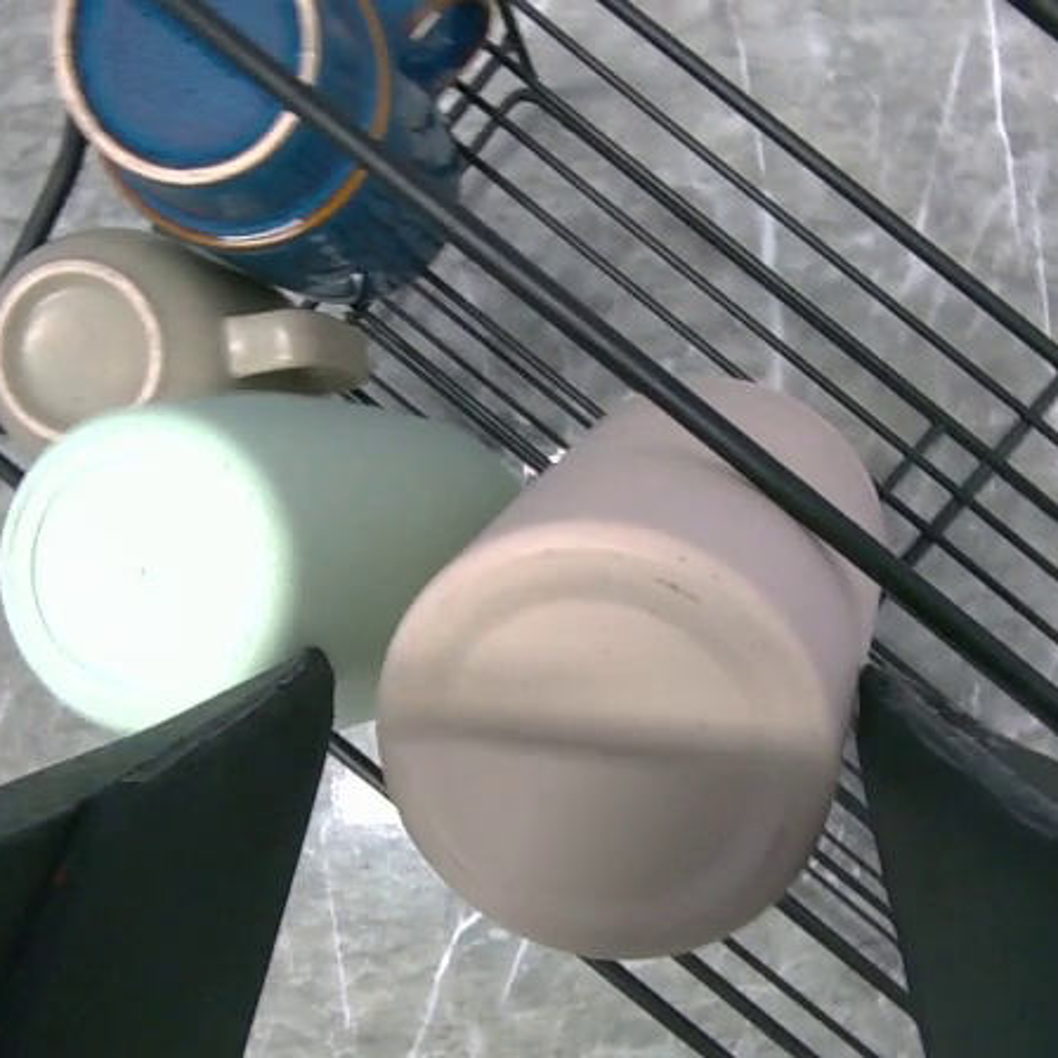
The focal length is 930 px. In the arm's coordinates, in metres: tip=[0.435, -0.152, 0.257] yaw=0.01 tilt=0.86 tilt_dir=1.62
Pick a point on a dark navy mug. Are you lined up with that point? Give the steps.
Dark navy mug: pixel (225, 171)
Going straight down, the gripper lands at: (593, 682)
Error right in the picture ≈ -0.071 m
Error up in the picture ≈ 0.091 m
Picture right, in the arm's axes = (cos(yaw), sin(yaw)) = (cos(0.01), sin(0.01)) = (1.000, 0.010)
Picture up, in the arm's axes = (-sin(yaw), cos(yaw)) = (-0.010, 1.000)
Move = error right * picture right + error up * picture up = -0.071 * (1.000, 0.010) + 0.091 * (-0.010, 1.000) = (-0.072, 0.090) m
Target = tip + move = (0.435, -0.152) + (-0.072, 0.090) = (0.363, -0.062) m
Length of the move = sqrt((-0.072)^2 + 0.090^2) = 0.115 m
Lined up (within 0.02 m)? 0.115 >= 0.02, so no
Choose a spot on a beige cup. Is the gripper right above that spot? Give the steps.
Beige cup: pixel (109, 319)
Going straight down, the gripper lands at: (593, 682)
Error right in the picture ≈ -0.110 m
Error up in the picture ≈ 0.071 m
Picture right, in the arm's axes = (cos(yaw), sin(yaw)) = (cos(0.01), sin(0.01)) = (1.000, 0.010)
Picture up, in the arm's axes = (-sin(yaw), cos(yaw)) = (-0.010, 1.000)
Move = error right * picture right + error up * picture up = -0.110 * (1.000, 0.010) + 0.071 * (-0.010, 1.000) = (-0.111, 0.070) m
Target = tip + move = (0.435, -0.152) + (-0.111, 0.070) = (0.324, -0.082) m
Length of the move = sqrt((-0.111)^2 + 0.070^2) = 0.131 m
Lined up (within 0.02 m)? 0.131 >= 0.02, so no
